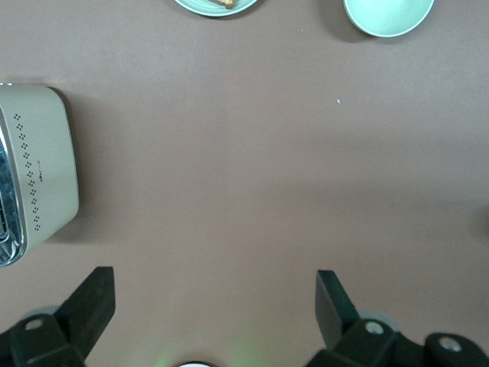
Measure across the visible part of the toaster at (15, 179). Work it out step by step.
Physical size ≈ 25.8 cm
Edge pixels: (15, 83), (15, 262)
Size in pixels = 262 − 83 = 179 px
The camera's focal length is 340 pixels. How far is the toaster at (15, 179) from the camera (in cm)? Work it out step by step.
Distance = focal length × physical size ÷ size in pixels = 340 × 25.8 ÷ 179 = 49.0 cm
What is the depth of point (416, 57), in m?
0.57
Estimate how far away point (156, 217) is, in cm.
63.0
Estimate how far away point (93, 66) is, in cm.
57.9
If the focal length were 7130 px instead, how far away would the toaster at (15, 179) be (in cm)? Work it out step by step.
Distance = focal length × physical size ÷ size in pixels = 7130 × 25.8 ÷ 179 = 1027.7 cm
